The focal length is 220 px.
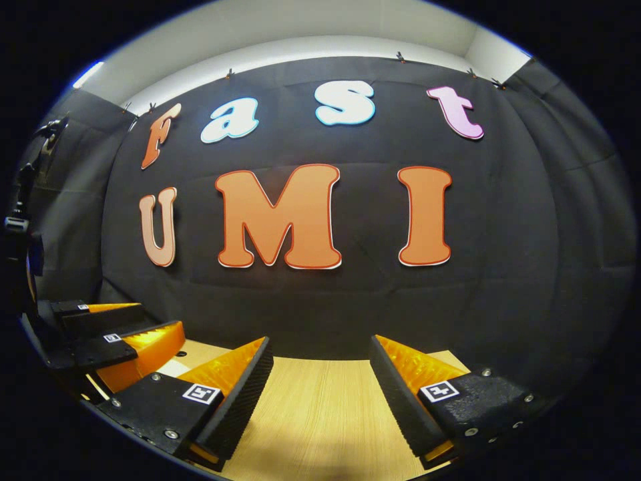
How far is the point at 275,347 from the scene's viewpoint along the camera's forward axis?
59.8 cm

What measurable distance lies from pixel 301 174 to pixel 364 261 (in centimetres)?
30.7

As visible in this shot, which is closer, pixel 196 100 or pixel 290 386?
pixel 290 386

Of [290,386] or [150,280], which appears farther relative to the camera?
[150,280]

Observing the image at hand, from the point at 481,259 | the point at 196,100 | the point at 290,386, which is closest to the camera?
the point at 290,386

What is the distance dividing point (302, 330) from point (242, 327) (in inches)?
7.62

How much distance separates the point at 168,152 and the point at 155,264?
47.2cm

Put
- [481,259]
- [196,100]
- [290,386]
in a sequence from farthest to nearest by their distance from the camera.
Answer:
1. [196,100]
2. [481,259]
3. [290,386]

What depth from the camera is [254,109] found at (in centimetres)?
55.9

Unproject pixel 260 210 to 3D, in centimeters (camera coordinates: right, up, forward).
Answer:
(-15.8, 9.0, 55.2)

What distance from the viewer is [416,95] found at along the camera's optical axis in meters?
0.495

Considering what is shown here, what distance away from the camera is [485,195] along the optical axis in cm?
50.1

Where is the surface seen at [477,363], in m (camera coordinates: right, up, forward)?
(0.605, -0.521, 0.520)

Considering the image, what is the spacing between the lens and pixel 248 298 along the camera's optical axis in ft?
1.900

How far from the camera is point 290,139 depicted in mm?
546

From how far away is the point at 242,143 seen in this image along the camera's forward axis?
563mm

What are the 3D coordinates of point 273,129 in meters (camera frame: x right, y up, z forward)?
(-0.138, 0.377, 0.552)

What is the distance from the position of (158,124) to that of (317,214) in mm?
874

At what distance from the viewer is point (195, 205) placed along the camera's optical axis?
57.4cm

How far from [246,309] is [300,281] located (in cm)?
20.0

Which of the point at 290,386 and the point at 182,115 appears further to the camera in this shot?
the point at 182,115

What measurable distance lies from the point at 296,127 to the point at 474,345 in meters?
0.997

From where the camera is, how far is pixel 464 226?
0.513 m
